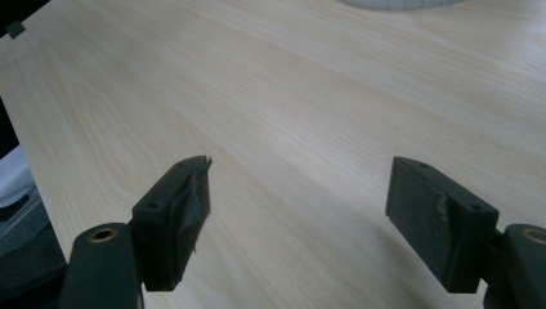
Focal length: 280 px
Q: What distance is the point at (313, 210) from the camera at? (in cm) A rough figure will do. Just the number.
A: 14
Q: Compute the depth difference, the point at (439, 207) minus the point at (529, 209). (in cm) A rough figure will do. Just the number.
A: -4
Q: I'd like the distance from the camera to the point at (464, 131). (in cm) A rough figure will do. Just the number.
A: 13
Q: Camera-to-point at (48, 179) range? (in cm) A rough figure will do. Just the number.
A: 21
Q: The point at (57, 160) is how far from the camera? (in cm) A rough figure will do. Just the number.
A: 22
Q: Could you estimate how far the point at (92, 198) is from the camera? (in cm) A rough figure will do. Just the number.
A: 19
